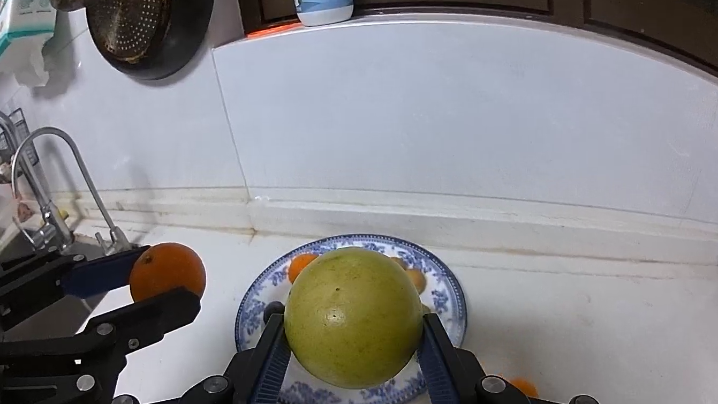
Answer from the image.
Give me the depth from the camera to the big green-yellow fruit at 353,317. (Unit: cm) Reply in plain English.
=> From where the picture was taken, the big green-yellow fruit at 353,317 is about 9.5 cm away.
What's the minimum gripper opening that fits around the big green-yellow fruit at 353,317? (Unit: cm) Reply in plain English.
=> Side to side, the width of the big green-yellow fruit at 353,317 is about 4.5 cm.
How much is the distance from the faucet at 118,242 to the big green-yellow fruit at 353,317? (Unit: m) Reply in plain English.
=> A straight line from the faucet at 118,242 to the big green-yellow fruit at 353,317 would be 0.489 m long.
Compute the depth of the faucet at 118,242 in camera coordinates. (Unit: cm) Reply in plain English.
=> The range from the camera to the faucet at 118,242 is 41.9 cm.
